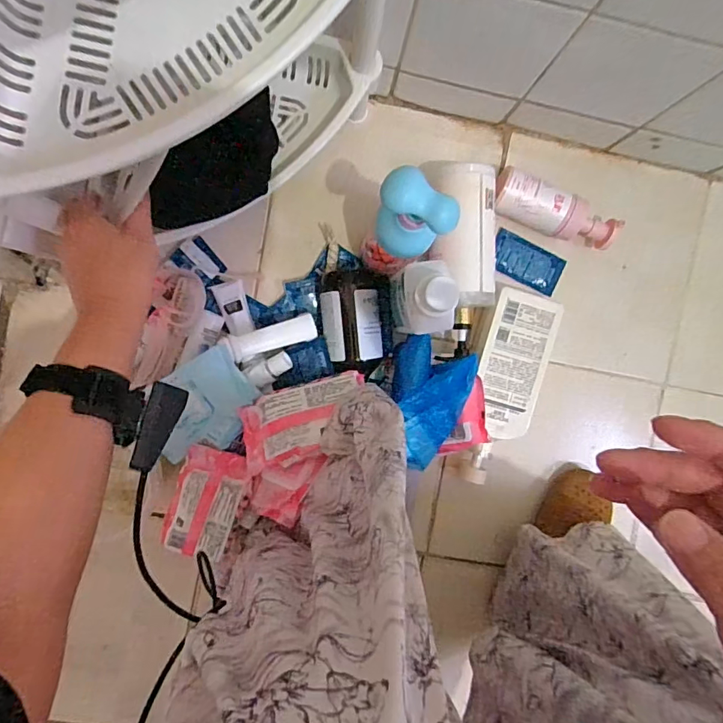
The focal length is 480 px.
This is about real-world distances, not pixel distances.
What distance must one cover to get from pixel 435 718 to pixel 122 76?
1.485ft

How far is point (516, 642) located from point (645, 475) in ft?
1.367

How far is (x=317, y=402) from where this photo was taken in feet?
1.816

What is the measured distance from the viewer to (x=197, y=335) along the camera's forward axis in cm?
60.5

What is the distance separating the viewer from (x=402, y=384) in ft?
1.990

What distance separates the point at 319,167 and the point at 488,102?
23.3 centimetres

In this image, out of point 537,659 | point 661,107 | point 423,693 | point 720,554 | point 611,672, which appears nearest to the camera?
point 720,554

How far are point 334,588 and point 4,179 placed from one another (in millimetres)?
337

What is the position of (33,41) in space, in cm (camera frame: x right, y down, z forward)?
(-24.2, -23.6, 35.3)

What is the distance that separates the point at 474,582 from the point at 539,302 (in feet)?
1.322

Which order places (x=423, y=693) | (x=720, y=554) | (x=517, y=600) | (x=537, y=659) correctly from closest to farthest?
1. (x=720, y=554)
2. (x=423, y=693)
3. (x=537, y=659)
4. (x=517, y=600)

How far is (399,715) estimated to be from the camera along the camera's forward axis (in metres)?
0.204

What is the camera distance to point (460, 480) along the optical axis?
68.0cm

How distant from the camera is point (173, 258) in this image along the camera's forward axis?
619 millimetres

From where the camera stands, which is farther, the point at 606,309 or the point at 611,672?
the point at 606,309

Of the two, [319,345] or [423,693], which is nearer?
[423,693]

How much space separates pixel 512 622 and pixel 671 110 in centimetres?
66.2

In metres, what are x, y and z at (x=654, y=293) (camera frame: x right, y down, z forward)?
(0.433, -0.100, 0.707)

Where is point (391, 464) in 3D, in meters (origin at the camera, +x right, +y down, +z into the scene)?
(0.024, 0.083, 0.386)

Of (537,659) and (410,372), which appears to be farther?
(410,372)

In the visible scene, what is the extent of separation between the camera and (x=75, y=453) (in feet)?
1.036

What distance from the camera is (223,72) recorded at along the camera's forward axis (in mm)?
363

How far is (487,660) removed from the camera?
54.1 centimetres
